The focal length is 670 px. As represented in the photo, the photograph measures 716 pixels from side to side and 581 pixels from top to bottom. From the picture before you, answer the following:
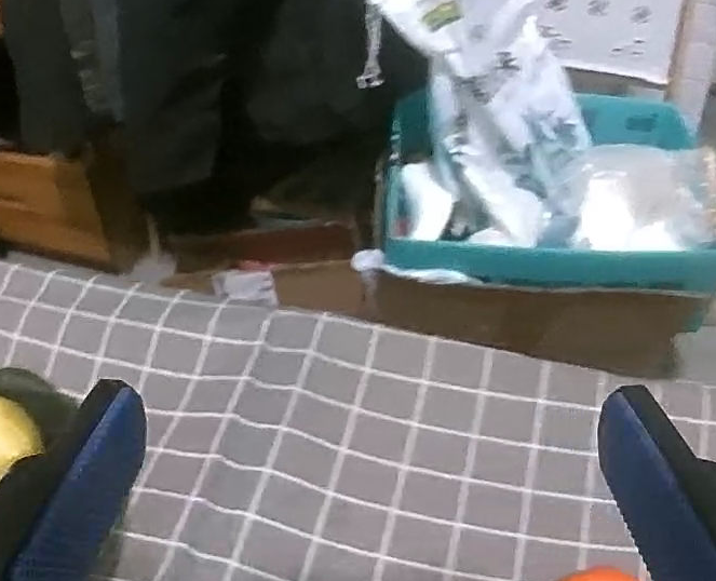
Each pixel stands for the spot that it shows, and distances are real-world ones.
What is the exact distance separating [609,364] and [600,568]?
0.400m

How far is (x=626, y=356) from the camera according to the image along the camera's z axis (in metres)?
0.683

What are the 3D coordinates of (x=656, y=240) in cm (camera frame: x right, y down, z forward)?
(29.3, -4.5, 60.9)

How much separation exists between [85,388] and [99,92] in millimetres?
389

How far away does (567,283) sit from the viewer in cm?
60.8

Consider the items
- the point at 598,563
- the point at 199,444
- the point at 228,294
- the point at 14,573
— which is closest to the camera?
the point at 14,573

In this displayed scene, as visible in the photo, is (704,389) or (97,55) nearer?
(704,389)

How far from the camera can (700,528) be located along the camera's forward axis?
76 mm

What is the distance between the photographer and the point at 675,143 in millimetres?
721

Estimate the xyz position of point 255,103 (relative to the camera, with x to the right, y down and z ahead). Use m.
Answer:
(-0.120, -0.216, 0.747)

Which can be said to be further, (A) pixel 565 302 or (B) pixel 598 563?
(A) pixel 565 302

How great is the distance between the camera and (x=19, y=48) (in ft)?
2.240

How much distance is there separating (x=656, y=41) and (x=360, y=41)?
383 millimetres

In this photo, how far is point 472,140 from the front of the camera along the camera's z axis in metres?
0.643

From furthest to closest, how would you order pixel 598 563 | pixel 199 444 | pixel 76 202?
pixel 76 202 → pixel 199 444 → pixel 598 563

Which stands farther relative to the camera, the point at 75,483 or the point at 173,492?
the point at 173,492

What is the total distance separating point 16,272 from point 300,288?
0.396 metres

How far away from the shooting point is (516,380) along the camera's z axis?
44.9cm

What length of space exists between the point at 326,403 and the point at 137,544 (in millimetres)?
156

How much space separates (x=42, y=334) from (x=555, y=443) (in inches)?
15.47

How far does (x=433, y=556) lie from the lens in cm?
38.0

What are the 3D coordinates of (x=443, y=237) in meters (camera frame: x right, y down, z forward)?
(0.086, -0.054, 0.670)

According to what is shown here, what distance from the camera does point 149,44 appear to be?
1.971 feet
